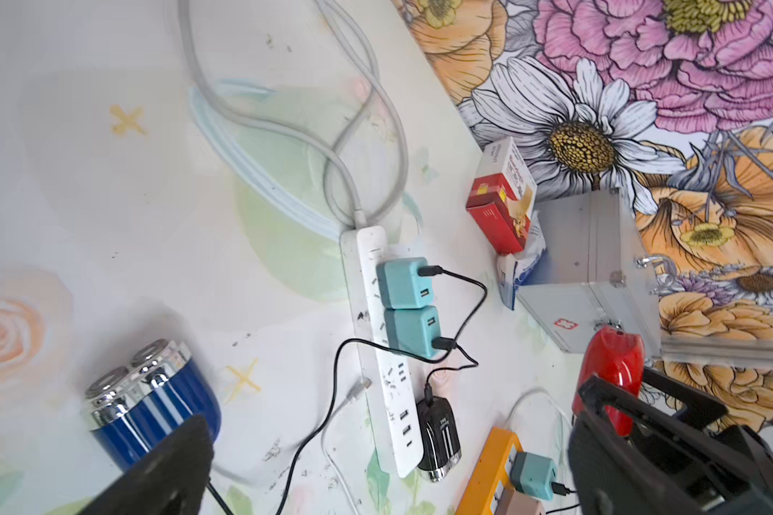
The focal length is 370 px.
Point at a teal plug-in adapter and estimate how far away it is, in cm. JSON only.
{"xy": [407, 292], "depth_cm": 32.6}
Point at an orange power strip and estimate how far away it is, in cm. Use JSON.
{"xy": [494, 464], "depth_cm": 46.5}
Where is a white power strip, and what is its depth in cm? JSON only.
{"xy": [364, 244], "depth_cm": 34.5}
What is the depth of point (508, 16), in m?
0.461
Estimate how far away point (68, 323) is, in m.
0.207
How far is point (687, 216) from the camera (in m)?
0.582
